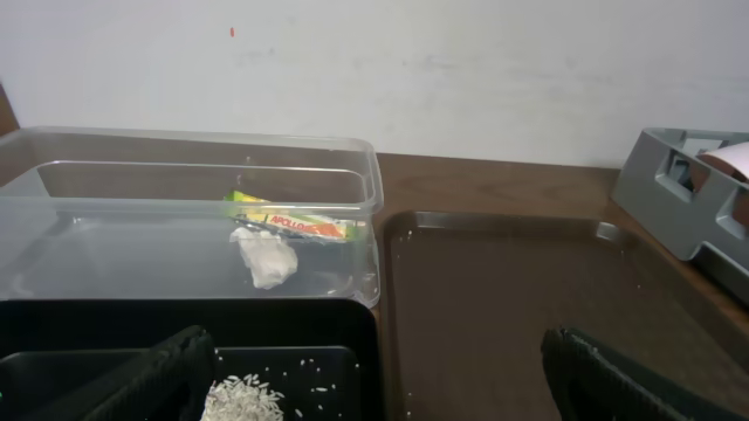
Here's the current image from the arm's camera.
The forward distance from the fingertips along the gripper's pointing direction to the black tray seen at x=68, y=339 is 5.0 in.
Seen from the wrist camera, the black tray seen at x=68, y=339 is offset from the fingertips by 8.6 in to the left.
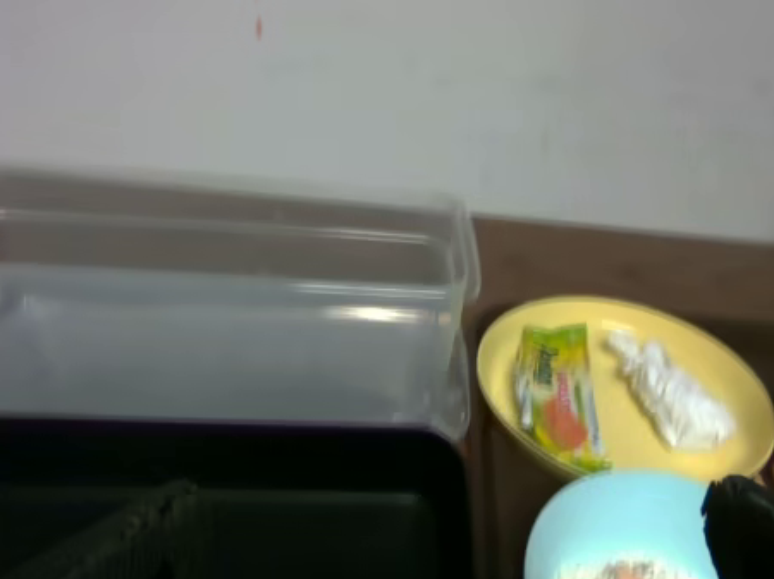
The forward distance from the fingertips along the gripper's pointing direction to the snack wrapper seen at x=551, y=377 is 9.4 in.
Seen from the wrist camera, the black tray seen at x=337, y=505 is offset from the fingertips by 2.3 in to the left.
